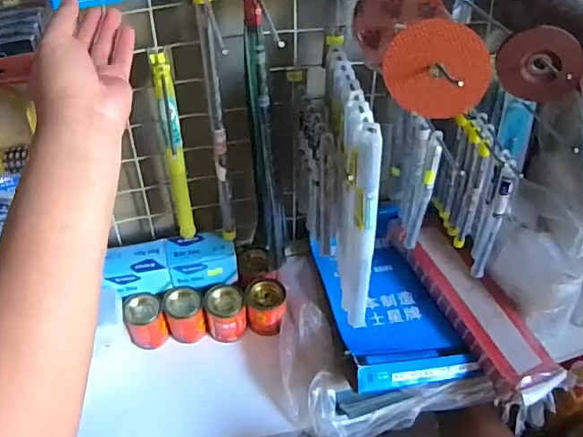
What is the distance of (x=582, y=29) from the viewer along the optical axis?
51.0 centimetres

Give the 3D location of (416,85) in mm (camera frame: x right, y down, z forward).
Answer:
(124, -131, 523)

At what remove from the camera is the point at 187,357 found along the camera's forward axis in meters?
0.750

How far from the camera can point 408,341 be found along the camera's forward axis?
0.701 metres

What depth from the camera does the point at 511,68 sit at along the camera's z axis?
53.3cm

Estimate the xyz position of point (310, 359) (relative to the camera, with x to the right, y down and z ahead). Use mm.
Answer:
(26, 185, 707)

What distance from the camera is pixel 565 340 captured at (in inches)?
30.18

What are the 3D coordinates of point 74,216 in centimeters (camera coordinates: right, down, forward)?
(-13.4, -0.2, 32.3)

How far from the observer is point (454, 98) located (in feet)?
1.718

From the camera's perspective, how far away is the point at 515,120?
0.662 meters

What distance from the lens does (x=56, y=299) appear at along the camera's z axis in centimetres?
30.1

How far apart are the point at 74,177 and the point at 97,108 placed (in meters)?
0.056

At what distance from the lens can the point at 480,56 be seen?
48.9 centimetres
